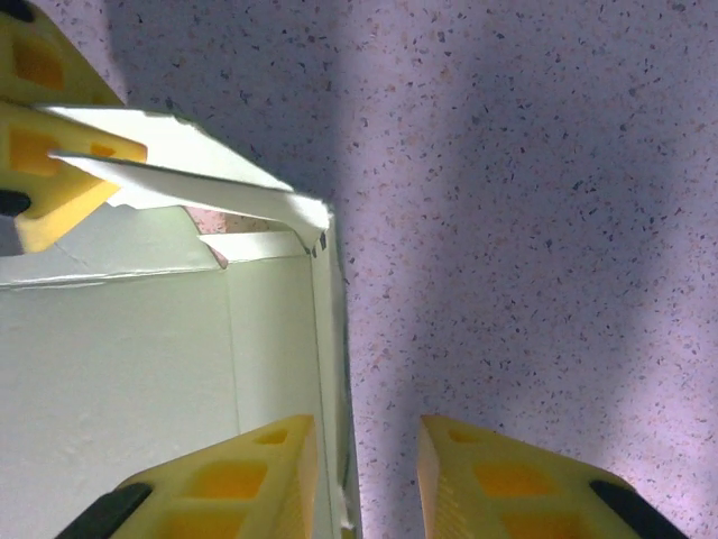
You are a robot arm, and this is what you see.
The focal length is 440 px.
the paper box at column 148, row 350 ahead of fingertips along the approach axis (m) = 0.078
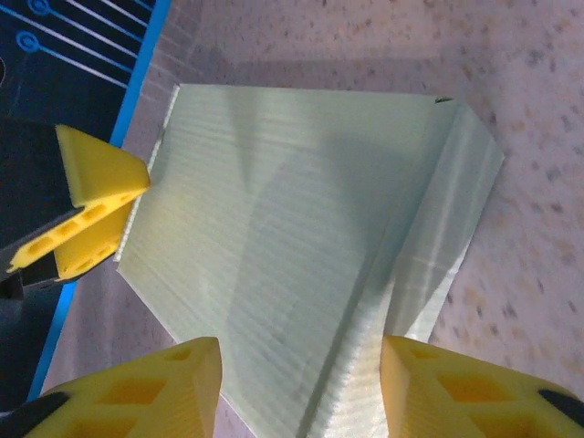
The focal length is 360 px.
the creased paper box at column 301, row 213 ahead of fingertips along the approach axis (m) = 0.029
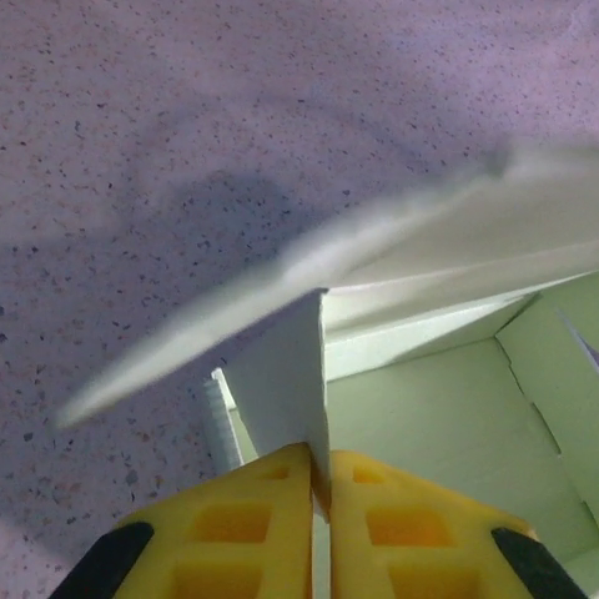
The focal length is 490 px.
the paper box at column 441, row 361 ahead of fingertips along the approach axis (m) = 0.123
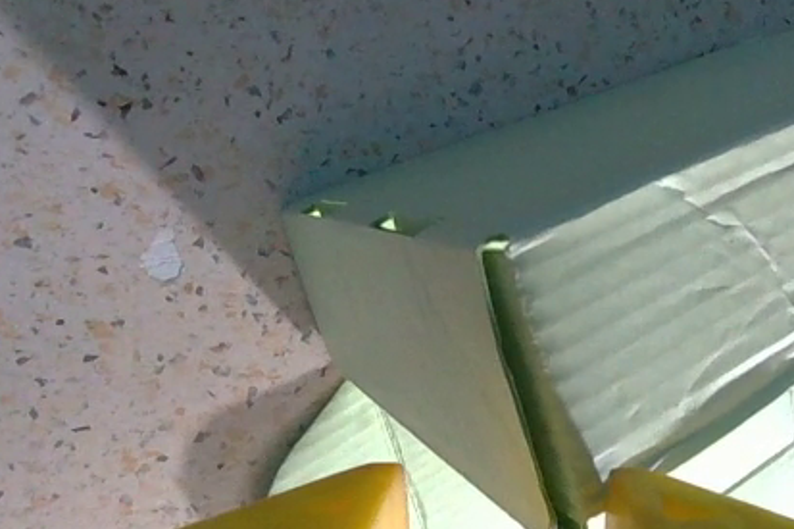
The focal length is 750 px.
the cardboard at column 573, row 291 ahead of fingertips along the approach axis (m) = 0.010
